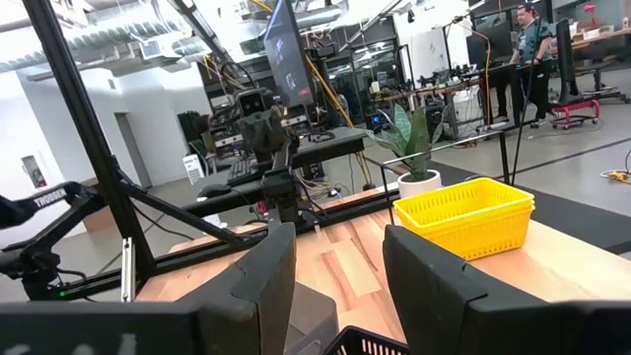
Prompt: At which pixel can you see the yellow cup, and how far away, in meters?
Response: I can't answer that: there isn't a yellow cup in the photo.

